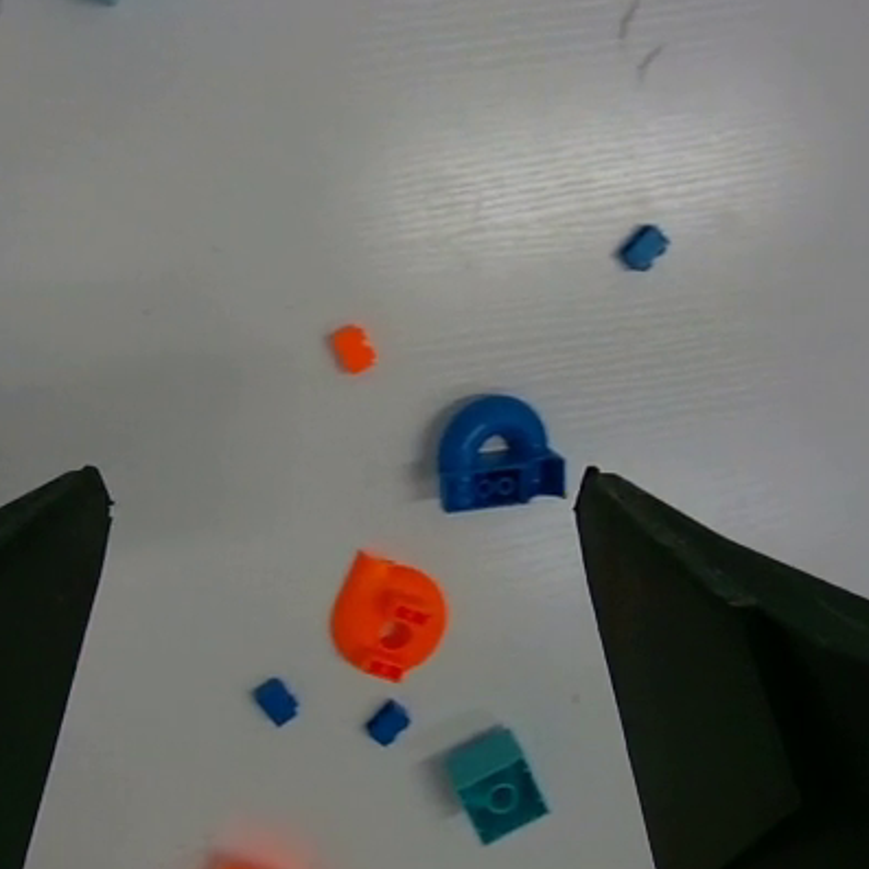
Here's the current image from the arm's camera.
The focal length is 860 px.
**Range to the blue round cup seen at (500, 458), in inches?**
About 12.8 in

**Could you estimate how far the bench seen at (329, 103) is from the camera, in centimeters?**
About 30.0 cm

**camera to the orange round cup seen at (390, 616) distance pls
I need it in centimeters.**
About 33.4 cm

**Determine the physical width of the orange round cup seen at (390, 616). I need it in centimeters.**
About 4.7 cm

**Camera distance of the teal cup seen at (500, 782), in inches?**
About 13.5 in

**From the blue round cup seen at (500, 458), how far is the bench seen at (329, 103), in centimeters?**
About 14.3 cm

